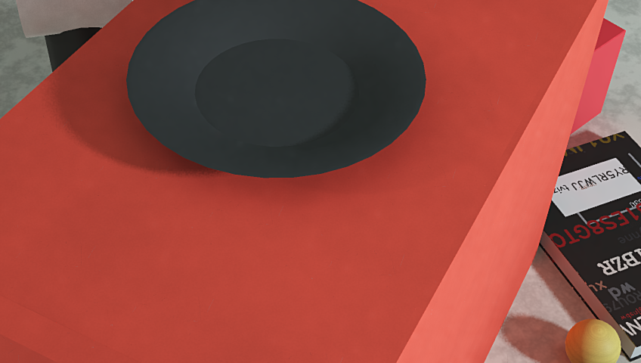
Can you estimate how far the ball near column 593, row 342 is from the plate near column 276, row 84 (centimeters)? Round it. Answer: 34 cm
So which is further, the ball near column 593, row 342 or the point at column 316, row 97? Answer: The ball near column 593, row 342
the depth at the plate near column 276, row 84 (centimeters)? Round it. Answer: 51 cm
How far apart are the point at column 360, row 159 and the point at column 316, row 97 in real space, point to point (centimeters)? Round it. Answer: 6 cm
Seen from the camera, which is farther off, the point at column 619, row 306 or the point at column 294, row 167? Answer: The point at column 619, row 306
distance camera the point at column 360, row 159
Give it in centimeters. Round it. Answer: 46 cm
